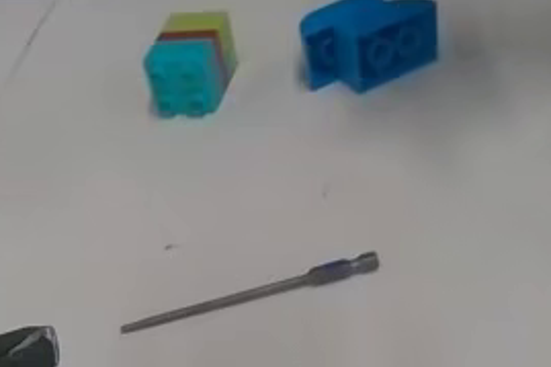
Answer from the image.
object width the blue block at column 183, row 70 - 0.04 m.
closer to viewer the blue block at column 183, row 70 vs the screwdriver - The screwdriver.
